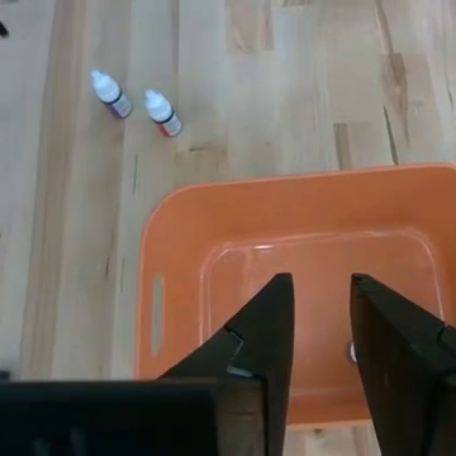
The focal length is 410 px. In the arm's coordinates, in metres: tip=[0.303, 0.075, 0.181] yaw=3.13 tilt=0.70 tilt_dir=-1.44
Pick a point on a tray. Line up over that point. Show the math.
Tray: at (318, 222)
Spot straight below the gripper: (338, 342)
Offset right in the picture ≈ -0.011 m
Offset up in the picture ≈ 0.081 m
Picture right, in the arm's axes = (cos(yaw), sin(yaw)) = (cos(3.13), sin(3.13)) = (-1.000, 0.012)
Picture up, in the arm's axes = (-sin(yaw), cos(yaw)) = (-0.012, -1.000)
Move = offset right × picture right + offset up × picture up = -0.011 × (-1.000, 0.012) + 0.081 × (-0.012, -1.000) = (0.010, -0.081) m
New position = tip + move = (0.303, 0.075) + (0.010, -0.081) = (0.313, -0.006) m
Length of the move = √(0.010² + (-0.081)²) = 0.082 m
Lined up to begin with (within 0.02 m)? 0.082 ≥ 0.02, so no
